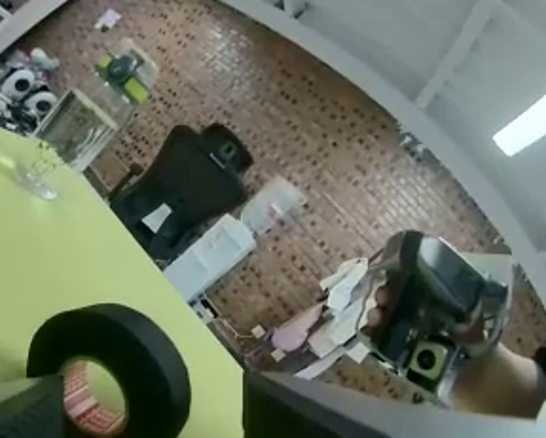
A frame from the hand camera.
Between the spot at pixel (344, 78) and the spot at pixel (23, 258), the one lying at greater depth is the spot at pixel (344, 78).
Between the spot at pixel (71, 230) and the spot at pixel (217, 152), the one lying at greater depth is the spot at pixel (217, 152).
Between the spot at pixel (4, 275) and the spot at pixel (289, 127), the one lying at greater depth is the spot at pixel (289, 127).
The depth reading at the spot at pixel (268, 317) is 2.40 m.
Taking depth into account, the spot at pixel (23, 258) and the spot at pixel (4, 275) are 0.03 m apart.
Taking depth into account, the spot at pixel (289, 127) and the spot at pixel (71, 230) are 2.55 m apart.
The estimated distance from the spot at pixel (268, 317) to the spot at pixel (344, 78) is 2.23 m.
